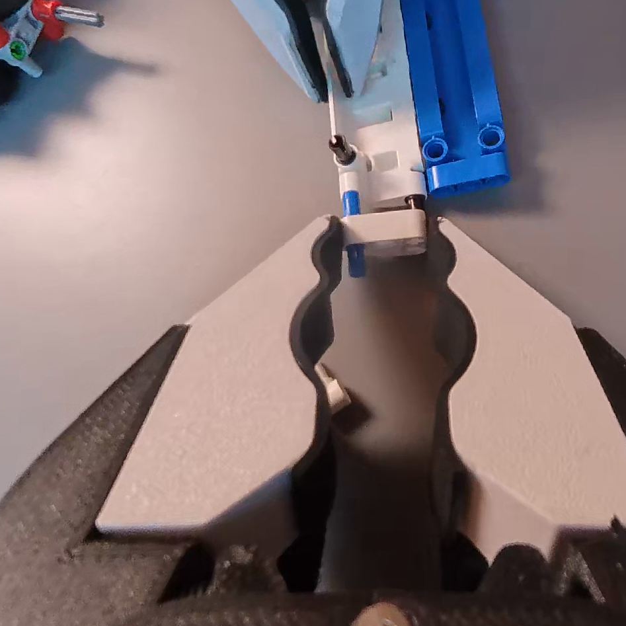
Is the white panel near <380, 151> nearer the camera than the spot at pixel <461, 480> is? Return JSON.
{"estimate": false}
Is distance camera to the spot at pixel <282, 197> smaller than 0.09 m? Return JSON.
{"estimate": false}
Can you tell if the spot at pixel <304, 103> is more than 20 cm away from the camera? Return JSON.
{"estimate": false}
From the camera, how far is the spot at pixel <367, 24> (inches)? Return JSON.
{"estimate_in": 5.5}
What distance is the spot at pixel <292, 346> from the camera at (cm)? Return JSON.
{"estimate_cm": 9.2}
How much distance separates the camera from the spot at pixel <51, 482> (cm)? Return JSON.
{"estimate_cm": 7.6}
